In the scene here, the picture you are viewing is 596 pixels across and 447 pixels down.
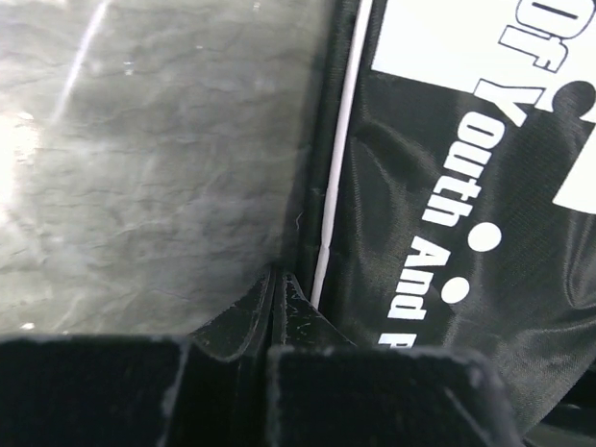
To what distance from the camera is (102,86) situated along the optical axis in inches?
3.96

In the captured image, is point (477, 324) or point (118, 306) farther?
point (477, 324)

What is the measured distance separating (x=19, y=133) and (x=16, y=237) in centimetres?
3.1

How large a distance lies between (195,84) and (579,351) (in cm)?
19.3

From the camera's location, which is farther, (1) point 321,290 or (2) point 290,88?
(1) point 321,290

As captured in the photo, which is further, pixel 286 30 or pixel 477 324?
pixel 477 324

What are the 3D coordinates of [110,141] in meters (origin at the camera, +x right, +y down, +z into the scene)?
(-0.054, -0.024, 0.107)

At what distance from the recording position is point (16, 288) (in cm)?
11.4

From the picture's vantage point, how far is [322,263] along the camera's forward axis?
14.1cm

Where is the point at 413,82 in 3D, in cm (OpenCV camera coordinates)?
(3.7, -4.5, 12.0)

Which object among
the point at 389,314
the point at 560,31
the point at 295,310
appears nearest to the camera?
the point at 295,310

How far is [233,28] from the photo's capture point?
10.8 cm

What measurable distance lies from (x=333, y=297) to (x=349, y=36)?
0.091 metres

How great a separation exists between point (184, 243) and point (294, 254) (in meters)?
0.045

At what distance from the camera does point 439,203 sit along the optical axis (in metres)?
0.137

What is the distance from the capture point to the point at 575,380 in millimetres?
170

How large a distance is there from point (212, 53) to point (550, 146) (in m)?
0.119

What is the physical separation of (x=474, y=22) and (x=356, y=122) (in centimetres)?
4.5

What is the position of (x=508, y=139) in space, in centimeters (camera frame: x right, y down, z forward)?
(7.3, -2.9, 13.1)

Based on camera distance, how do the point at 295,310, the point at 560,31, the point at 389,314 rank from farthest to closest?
the point at 389,314 → the point at 560,31 → the point at 295,310

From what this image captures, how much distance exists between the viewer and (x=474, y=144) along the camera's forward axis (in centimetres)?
13.0

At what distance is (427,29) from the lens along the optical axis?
11.4 centimetres

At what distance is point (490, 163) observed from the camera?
13.4 centimetres
